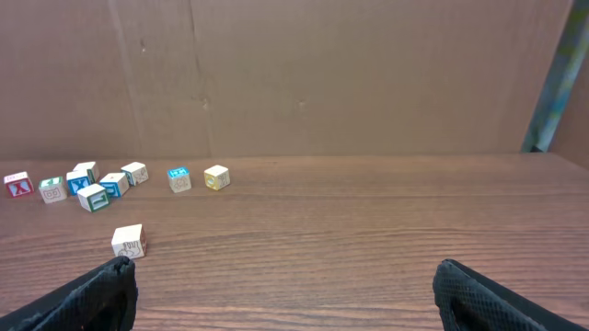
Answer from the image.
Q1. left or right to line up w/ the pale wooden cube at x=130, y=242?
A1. Left.

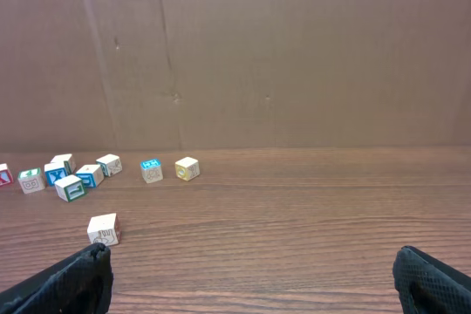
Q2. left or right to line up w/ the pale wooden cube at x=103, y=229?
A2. Left.

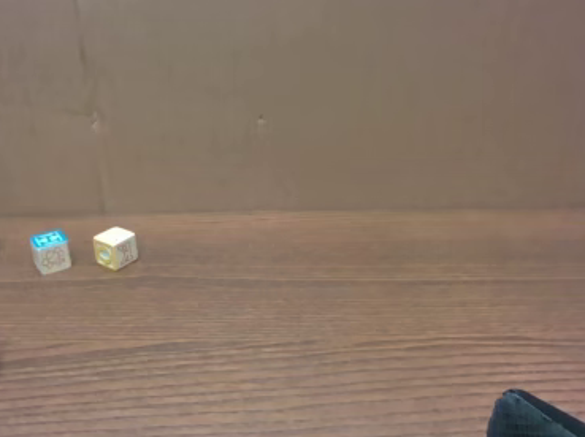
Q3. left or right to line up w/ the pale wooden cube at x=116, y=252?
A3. Left.

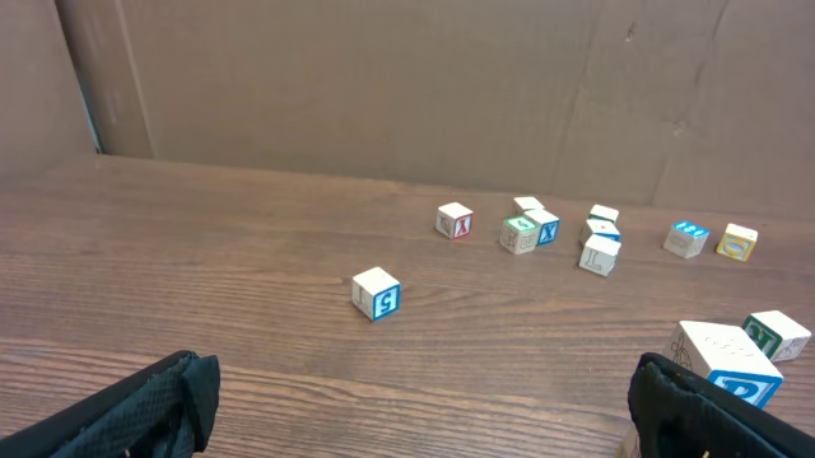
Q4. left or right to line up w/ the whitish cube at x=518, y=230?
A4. Right.

